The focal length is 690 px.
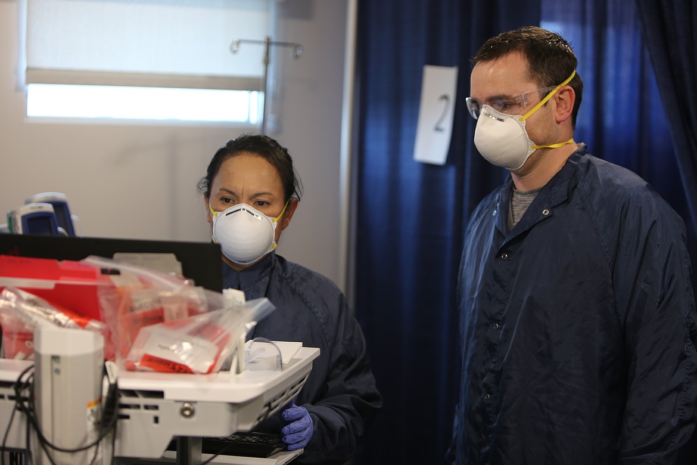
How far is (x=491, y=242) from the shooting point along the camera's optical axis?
5.94 ft

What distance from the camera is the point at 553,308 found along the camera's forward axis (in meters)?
1.62

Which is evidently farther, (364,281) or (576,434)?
(364,281)

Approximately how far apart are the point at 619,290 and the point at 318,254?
1.84 metres

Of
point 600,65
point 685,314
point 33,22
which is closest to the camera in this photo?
point 685,314

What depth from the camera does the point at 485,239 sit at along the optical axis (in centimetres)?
188

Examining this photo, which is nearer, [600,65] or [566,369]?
[566,369]

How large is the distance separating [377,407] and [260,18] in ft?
6.83

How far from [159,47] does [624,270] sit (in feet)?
7.29

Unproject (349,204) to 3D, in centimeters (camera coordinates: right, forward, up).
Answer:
(1, 308, 12)

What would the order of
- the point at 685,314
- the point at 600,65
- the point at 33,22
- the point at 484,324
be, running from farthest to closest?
the point at 33,22, the point at 600,65, the point at 484,324, the point at 685,314

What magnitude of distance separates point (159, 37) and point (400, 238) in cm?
135

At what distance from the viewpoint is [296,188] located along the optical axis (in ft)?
5.96

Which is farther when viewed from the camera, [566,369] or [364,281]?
[364,281]

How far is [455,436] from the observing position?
76.9 inches

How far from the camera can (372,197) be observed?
296cm

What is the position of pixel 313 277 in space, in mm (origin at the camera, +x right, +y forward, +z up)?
(-84, 1672, -109)

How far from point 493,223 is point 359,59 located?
1.36m

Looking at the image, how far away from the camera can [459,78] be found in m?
2.70

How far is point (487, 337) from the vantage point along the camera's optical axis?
5.74ft

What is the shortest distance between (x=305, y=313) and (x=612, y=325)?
2.29 ft

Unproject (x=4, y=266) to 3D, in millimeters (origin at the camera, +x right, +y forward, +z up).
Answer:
(-516, 1037, -51)

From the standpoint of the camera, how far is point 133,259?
3.33 ft
